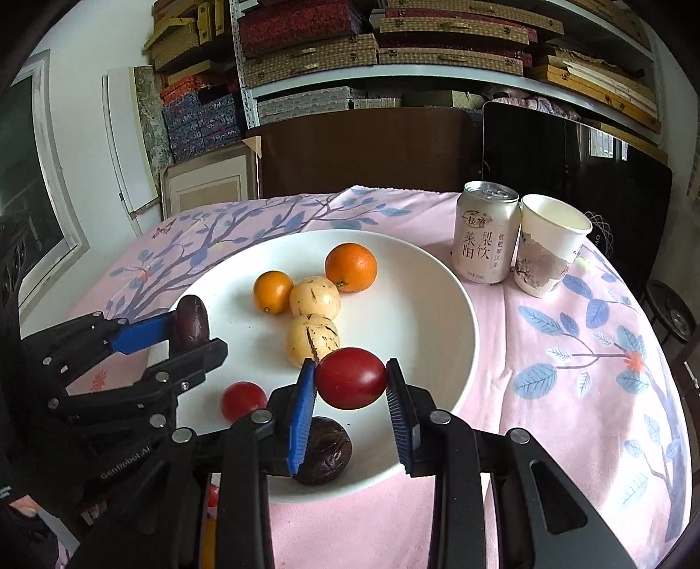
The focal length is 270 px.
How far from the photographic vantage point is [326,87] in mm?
821

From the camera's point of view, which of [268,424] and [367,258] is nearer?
[268,424]

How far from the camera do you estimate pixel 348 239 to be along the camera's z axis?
279 mm

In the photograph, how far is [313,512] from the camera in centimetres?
11.7

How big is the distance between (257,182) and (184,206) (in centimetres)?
46.2

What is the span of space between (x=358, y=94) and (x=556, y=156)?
78.1 cm

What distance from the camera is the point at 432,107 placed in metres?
0.744

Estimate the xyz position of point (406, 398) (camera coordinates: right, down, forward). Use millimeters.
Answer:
(19, 35, 88)

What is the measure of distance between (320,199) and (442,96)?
2.554 feet

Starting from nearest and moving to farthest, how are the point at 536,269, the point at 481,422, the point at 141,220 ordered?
the point at 481,422, the point at 536,269, the point at 141,220

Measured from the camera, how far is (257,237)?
0.372 m

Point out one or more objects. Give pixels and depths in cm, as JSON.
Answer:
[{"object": "red tomato", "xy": [351, 377], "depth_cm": 10.7}]

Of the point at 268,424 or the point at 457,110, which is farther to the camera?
the point at 457,110

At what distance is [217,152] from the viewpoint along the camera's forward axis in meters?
0.968

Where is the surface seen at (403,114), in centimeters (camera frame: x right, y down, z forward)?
(18.1, -65.0, 78.0)

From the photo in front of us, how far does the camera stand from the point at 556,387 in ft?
0.481

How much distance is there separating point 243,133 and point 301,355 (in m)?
1.246

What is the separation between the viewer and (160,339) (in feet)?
0.470
